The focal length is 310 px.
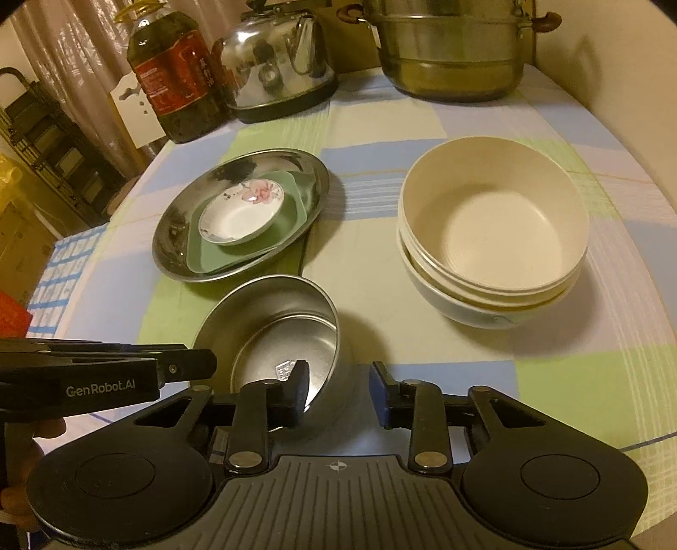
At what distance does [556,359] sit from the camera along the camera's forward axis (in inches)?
7.19

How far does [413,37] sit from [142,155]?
1864 millimetres

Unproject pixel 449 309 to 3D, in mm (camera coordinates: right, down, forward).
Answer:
(65, 10, 175)

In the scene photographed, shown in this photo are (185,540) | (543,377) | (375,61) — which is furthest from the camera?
(375,61)

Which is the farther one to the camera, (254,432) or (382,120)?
(382,120)

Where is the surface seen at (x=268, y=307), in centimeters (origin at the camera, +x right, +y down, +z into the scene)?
(-5.3, 1.2, 24.1)

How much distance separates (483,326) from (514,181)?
0.365 feet

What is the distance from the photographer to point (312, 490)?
4.8 cm

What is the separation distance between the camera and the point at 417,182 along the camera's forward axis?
18.7 centimetres

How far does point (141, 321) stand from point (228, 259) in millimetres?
123

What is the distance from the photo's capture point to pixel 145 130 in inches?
48.51

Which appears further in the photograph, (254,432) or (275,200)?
(275,200)

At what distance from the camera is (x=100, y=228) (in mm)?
1066

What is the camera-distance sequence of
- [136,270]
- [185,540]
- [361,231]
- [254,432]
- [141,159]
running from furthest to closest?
[141,159] > [136,270] > [361,231] > [254,432] > [185,540]

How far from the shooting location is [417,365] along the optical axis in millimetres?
211

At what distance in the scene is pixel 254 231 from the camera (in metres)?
0.303

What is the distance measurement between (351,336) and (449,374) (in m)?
0.077

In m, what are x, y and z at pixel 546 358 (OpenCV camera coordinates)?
(0.148, 0.047, 0.186)

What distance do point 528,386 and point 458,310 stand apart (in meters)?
0.083

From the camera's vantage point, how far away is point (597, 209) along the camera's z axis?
241 mm

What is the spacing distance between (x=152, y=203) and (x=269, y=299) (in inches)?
14.21

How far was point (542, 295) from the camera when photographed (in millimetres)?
136

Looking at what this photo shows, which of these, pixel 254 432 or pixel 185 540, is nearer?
pixel 185 540
